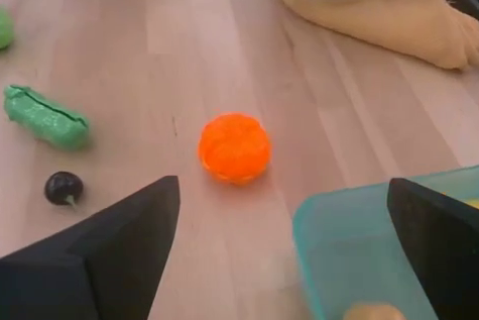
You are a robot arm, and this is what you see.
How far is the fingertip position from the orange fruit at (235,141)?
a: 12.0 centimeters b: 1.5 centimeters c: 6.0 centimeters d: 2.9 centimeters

a: 12.0 centimeters

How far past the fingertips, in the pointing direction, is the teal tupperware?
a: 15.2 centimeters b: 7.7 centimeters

b: 7.7 centimeters

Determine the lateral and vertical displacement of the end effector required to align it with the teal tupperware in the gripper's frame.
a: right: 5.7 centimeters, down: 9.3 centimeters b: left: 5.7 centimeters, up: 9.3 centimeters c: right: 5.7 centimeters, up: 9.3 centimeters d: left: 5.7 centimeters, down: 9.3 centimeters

a: right: 5.7 centimeters, down: 9.3 centimeters

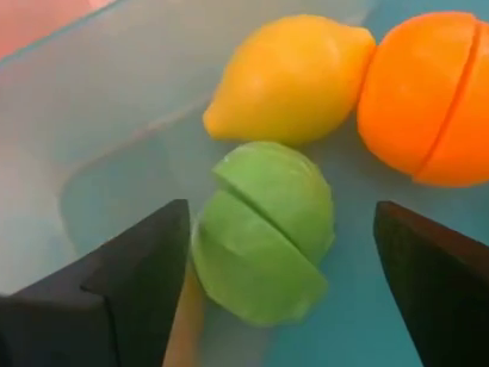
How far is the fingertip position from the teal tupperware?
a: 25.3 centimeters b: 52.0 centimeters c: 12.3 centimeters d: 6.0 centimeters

c: 12.3 centimeters

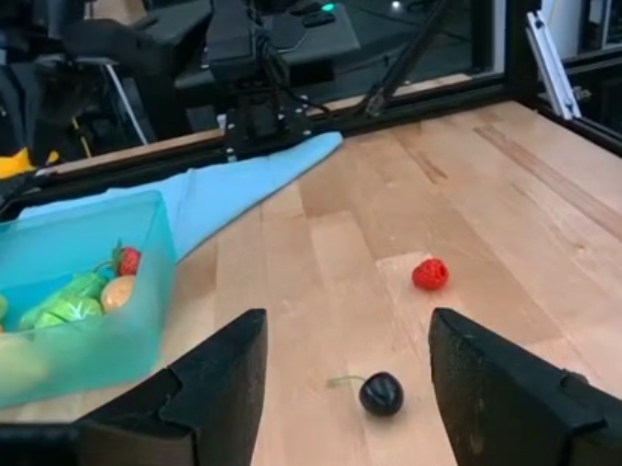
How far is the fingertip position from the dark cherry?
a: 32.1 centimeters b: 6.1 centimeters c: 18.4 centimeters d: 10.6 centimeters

c: 18.4 centimeters

